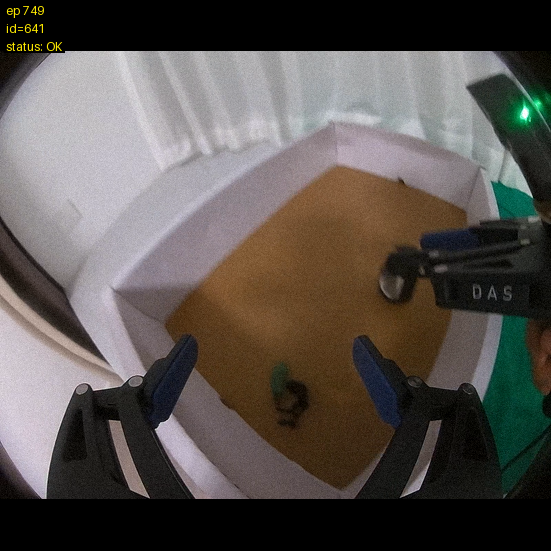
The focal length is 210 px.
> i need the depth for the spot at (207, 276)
284 millimetres
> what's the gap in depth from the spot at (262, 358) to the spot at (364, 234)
66 millimetres
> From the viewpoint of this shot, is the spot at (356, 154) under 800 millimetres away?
yes
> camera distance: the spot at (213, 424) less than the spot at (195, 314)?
yes
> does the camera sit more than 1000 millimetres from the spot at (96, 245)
no
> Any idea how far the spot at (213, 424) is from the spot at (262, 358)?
89 millimetres
